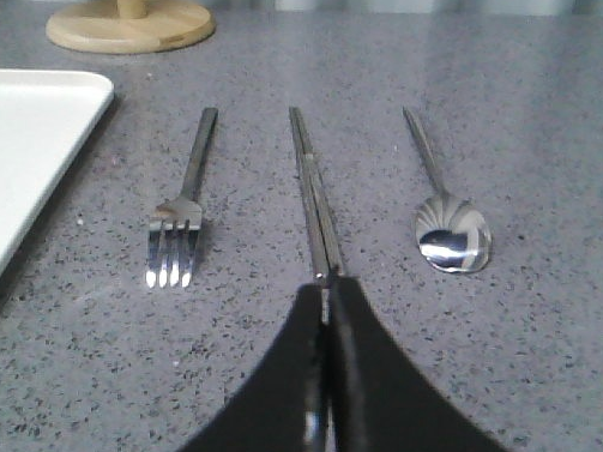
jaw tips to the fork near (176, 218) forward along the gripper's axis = 15.6 cm
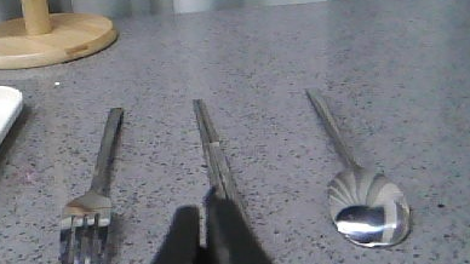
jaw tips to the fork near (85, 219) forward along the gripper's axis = 14.9 cm
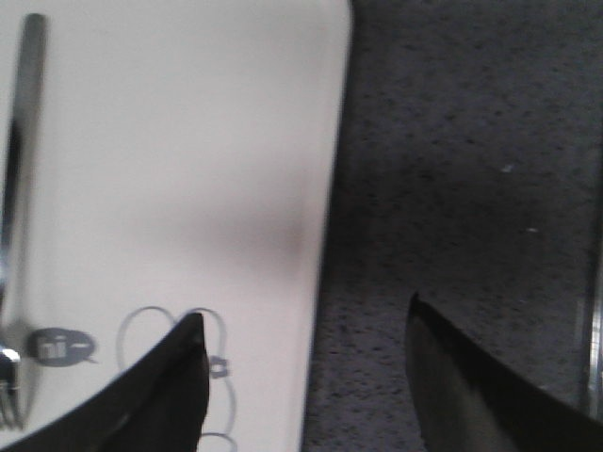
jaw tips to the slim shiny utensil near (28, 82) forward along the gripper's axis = 11.1 cm
